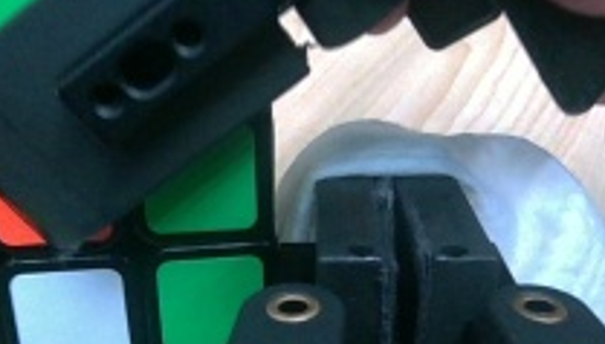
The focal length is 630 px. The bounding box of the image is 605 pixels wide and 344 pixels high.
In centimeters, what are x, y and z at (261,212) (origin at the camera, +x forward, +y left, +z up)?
(7.1, 0.5, -0.5)

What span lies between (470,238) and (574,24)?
3.6 cm

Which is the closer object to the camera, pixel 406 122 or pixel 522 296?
pixel 522 296

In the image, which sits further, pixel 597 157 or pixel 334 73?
pixel 334 73

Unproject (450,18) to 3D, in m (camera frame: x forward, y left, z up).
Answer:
(0.114, -0.027, 0.028)

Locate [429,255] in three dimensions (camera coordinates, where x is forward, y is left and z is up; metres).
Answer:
(0.088, -0.018, -0.012)

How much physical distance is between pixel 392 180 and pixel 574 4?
0.06 meters

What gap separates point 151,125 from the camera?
5.7cm

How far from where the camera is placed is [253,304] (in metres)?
0.07

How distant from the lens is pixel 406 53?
0.34 metres

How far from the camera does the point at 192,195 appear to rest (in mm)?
68

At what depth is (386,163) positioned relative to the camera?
11.9 centimetres

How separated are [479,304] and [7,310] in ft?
0.20

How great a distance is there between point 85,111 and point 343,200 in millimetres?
61

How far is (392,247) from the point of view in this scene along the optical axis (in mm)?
102

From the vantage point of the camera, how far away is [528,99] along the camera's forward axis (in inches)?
11.68

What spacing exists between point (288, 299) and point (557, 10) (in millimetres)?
46

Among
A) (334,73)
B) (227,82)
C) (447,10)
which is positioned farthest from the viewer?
(334,73)

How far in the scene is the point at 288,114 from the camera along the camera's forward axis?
312mm

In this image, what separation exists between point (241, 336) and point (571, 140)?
0.23 m

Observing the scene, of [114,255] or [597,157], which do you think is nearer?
[114,255]

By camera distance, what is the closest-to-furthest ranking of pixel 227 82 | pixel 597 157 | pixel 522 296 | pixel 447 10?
pixel 227 82, pixel 522 296, pixel 447 10, pixel 597 157

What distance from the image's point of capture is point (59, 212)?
59 mm
